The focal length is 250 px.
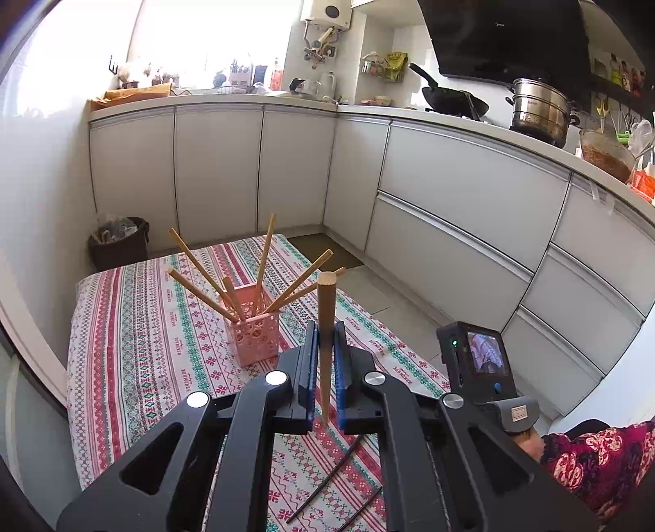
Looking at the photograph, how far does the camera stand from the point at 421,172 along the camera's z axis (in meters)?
0.829

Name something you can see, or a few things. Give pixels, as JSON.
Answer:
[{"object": "lit small screen", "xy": [484, 355]}, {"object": "red floral sleeve", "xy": [594, 462]}]

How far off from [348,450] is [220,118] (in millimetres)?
1147

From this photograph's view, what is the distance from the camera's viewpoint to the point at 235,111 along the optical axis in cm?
87.0

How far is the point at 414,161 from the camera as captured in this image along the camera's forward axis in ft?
2.761

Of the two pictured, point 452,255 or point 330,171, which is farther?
point 330,171

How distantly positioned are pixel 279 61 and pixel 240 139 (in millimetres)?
878

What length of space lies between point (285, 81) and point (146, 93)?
0.997 metres

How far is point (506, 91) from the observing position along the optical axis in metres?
0.775

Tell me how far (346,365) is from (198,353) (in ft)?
1.169

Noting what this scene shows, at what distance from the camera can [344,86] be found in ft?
4.495

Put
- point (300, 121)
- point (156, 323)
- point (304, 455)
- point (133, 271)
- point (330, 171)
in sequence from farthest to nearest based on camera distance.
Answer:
point (330, 171)
point (300, 121)
point (133, 271)
point (156, 323)
point (304, 455)

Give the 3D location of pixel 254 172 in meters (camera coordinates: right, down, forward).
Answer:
(-0.337, -0.445, 1.074)

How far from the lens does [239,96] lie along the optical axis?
835mm

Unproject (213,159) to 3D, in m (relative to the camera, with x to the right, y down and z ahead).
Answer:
(-0.488, -0.469, 0.936)

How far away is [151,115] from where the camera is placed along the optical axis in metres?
0.672

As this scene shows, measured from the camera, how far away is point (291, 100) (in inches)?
37.93

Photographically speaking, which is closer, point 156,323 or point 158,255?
point 156,323
